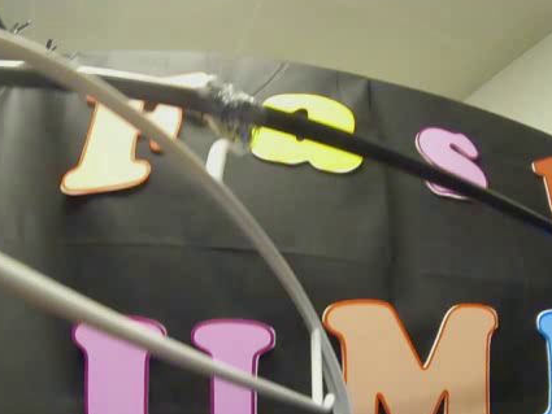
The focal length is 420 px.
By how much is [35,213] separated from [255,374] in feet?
1.618

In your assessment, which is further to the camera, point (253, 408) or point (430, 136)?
point (430, 136)

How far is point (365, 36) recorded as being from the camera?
1.954 metres

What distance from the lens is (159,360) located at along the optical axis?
542mm

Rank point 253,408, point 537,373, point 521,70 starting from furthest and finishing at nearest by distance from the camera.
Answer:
point 521,70 → point 537,373 → point 253,408

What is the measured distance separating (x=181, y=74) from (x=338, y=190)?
0.479m

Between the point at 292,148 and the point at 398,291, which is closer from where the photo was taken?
the point at 398,291

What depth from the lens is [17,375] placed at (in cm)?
48.4

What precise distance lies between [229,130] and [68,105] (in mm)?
730

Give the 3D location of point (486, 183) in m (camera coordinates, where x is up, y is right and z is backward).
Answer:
(0.086, 0.481, -0.886)

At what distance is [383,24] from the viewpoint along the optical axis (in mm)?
1872

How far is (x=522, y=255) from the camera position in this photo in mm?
780

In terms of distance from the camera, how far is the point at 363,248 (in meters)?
0.708

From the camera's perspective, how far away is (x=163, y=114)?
2.637 feet

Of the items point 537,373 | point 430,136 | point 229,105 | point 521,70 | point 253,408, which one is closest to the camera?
point 229,105

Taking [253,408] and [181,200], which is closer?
[253,408]

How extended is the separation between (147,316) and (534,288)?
753 mm

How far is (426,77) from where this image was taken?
2.179 meters

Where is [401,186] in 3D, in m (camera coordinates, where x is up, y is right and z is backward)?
(0.055, 0.249, -0.814)

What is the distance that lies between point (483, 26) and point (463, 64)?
1.019ft

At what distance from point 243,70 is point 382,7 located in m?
1.266

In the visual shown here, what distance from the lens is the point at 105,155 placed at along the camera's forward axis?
0.739 m

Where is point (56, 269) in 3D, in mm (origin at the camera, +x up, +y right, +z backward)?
(-92, -357, -603)
